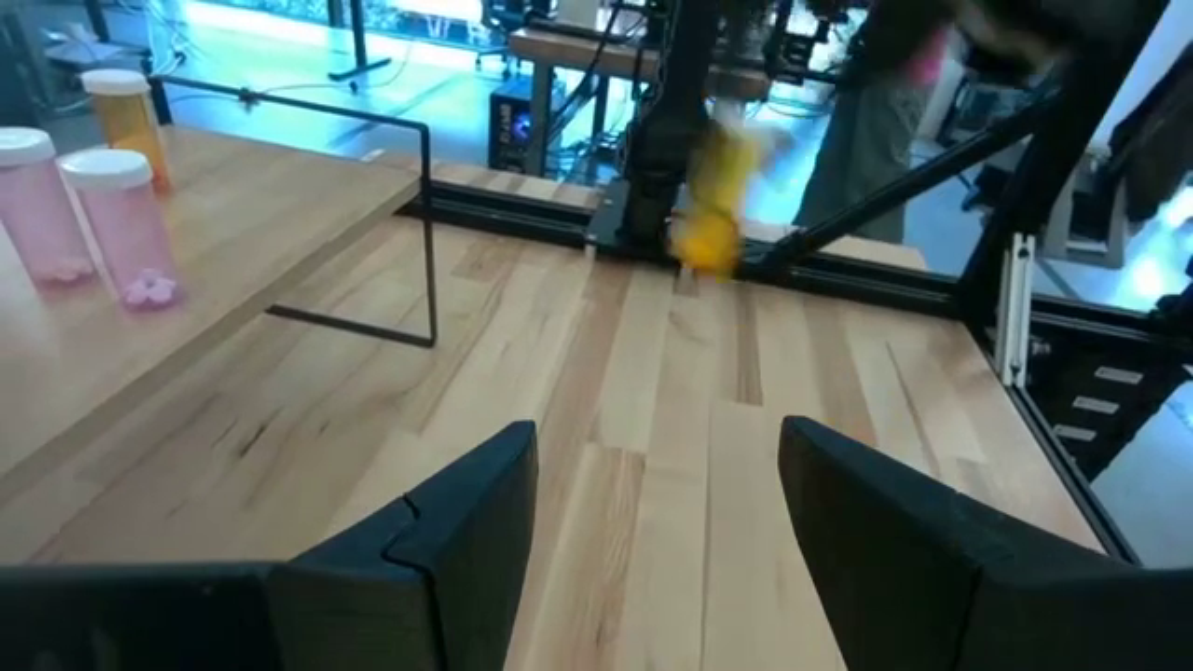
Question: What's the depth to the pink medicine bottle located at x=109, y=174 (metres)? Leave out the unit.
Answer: 0.222

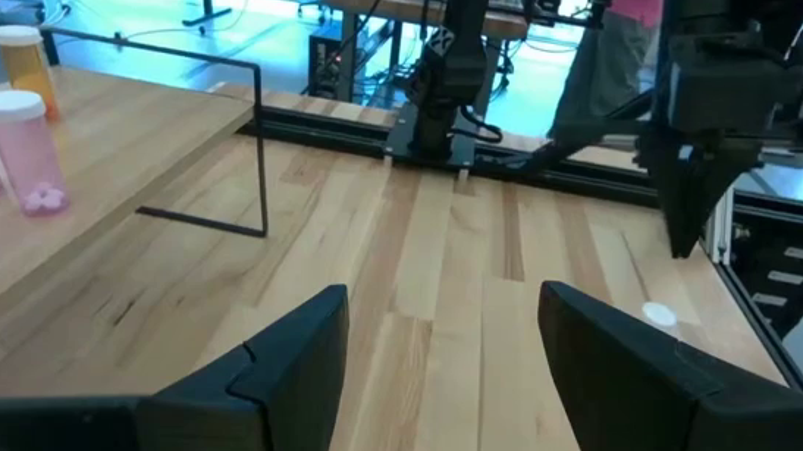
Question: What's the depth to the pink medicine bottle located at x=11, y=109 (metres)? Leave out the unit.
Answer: 0.225

